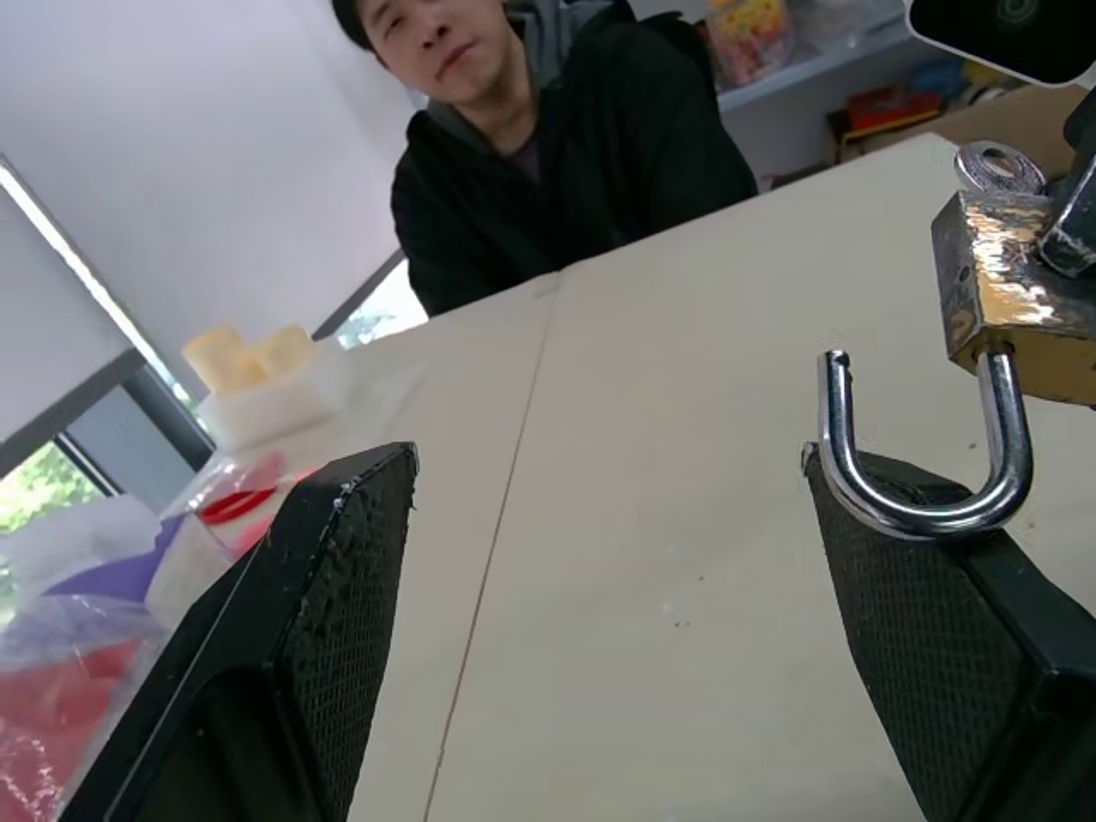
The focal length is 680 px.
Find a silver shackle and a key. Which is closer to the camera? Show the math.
Silver shackle: pixel (927, 519), depth ≈ 6.8 cm
Key: pixel (1002, 166), depth ≈ 9.6 cm
Depths: 6.8 < 9.6
Closer to the camera: silver shackle
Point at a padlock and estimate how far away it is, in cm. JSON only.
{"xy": [1012, 321], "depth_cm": 7.2}
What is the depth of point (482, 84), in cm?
80.8
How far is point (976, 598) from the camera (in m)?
0.06
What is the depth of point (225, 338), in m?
0.62
